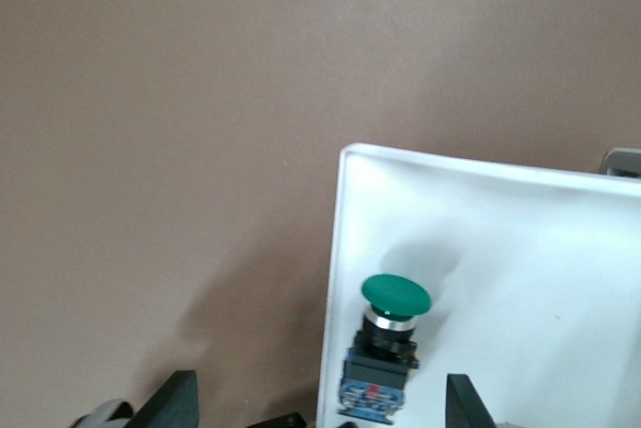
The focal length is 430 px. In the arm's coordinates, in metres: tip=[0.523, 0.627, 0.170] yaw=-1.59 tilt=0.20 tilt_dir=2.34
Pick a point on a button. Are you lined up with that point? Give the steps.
Button: pixel (384, 344)
Going straight down, the gripper lands at: (358, 283)
Offset right in the image ~ 0.018 m
Offset up in the image ~ -0.026 m
Image right, in the arm's axes = (cos(yaw), sin(yaw)) = (cos(-1.59), sin(-1.59)) = (-0.019, -1.000)
Image up, in the arm's axes = (-sin(yaw), cos(yaw)) = (1.000, -0.019)
Move = offset right * image right + offset up * image up = 0.018 * (-0.019, -1.000) + (-0.026) * (1.000, -0.019) = (-0.026, -0.018) m
Target = tip + move = (0.523, 0.627) + (-0.026, -0.018) = (0.497, 0.609) m
Length of the move = sqrt((-0.026)**2 + (-0.018)**2) = 0.032 m
Lined up (within 0.02 m)? 0.032 >= 0.02, so no
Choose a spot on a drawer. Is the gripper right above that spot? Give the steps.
Drawer: pixel (526, 250)
Going straight down, the gripper lands at: (358, 283)
Offset right in the image ~ 0.098 m
Offset up in the image ~ 0.026 m
Image right, in the arm's axes = (cos(yaw), sin(yaw)) = (cos(-1.59), sin(-1.59)) = (-0.019, -1.000)
Image up, in the arm's axes = (-sin(yaw), cos(yaw)) = (1.000, -0.019)
Move = offset right * image right + offset up * image up = 0.098 * (-0.019, -1.000) + 0.026 * (1.000, -0.019) = (0.024, -0.098) m
Target = tip + move = (0.523, 0.627) + (0.024, -0.098) = (0.547, 0.529) m
Length of the move = sqrt(0.024**2 + (-0.098)**2) = 0.101 m
Lined up (within 0.02 m)? 0.101 >= 0.02, so no
